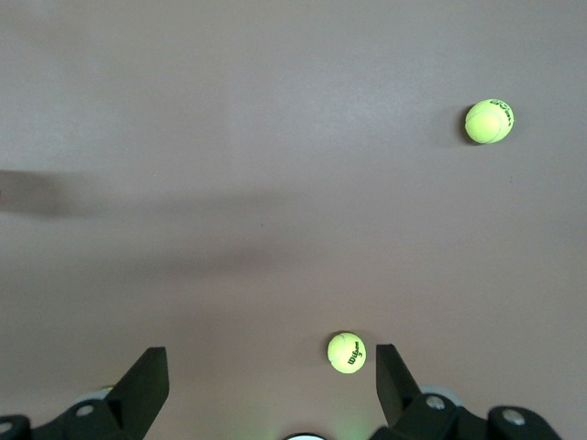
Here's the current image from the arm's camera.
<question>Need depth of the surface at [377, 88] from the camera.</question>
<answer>It's 57.4 centimetres away.</answer>
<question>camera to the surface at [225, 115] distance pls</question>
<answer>It's about 58.5 centimetres away.</answer>
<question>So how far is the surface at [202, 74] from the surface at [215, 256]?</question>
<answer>About 30.8 centimetres, straight-line.</answer>
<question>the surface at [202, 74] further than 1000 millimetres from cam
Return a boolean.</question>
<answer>false</answer>
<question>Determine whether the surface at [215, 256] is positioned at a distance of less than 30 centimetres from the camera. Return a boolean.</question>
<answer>false</answer>
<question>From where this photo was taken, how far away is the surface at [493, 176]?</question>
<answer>Estimated at 60.4 centimetres.</answer>
